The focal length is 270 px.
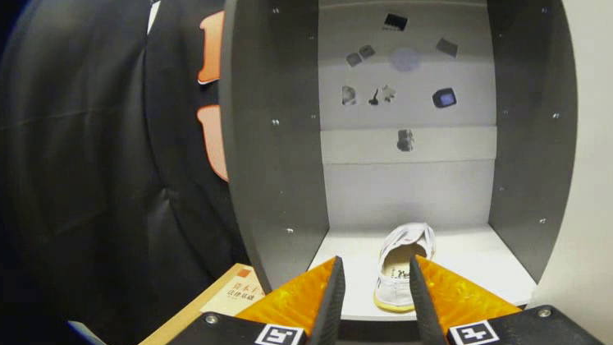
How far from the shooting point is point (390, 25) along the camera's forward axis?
0.42 meters

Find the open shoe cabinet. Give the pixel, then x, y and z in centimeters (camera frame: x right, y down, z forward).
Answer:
(273, 114), at (-4.1, -7.7, 31.5)

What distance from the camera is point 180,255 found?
915mm

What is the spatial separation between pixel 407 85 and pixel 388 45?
97 mm

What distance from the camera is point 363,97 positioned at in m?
0.47

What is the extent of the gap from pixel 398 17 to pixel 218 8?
2.149ft

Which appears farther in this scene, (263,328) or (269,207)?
(269,207)

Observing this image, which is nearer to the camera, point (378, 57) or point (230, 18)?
point (230, 18)

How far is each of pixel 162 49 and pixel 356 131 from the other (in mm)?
892

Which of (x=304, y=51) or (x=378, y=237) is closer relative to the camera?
(x=304, y=51)

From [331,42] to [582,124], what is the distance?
0.45m

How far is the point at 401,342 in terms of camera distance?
0.36m

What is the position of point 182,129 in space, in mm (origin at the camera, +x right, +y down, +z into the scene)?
(-435, -153, 849)

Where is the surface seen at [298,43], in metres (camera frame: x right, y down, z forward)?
(-0.023, -0.222, 0.367)

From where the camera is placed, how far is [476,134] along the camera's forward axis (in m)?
0.41

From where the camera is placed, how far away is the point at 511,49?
28.7 centimetres

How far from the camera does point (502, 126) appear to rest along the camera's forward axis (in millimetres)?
370

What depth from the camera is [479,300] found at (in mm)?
82
